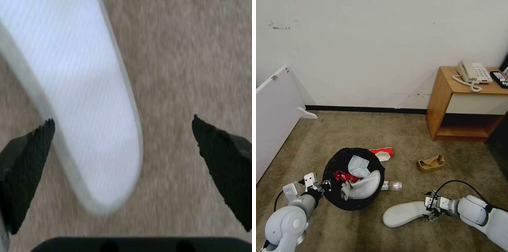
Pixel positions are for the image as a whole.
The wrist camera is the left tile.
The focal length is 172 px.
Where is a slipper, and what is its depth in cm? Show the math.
Location: (83, 87)
Edge pixels: (36, 107), (122, 59)
Size in pixels = √((122 − 36)² + (107 − 59)²) = 98 px
Real size ≈ 9.1 cm
Distance from the camera = focal length × real size ÷ size in pixels = 172 × 9.1 ÷ 98 = 16.0 cm
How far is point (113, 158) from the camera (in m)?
0.163
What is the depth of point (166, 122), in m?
0.200
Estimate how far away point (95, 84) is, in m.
0.158
